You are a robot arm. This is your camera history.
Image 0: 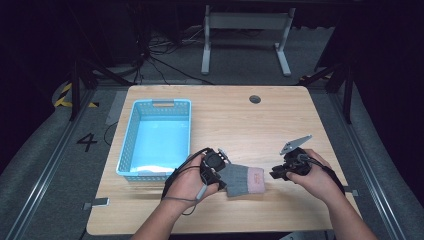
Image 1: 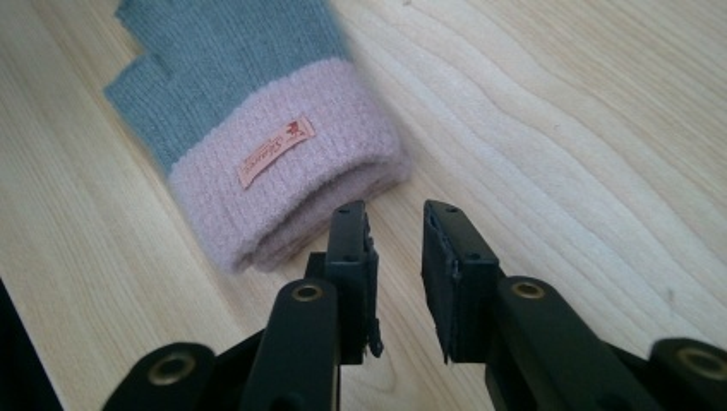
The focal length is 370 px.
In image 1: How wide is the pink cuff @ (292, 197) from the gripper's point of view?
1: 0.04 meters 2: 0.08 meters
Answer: 2
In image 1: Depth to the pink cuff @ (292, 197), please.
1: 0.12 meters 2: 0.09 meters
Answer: 1
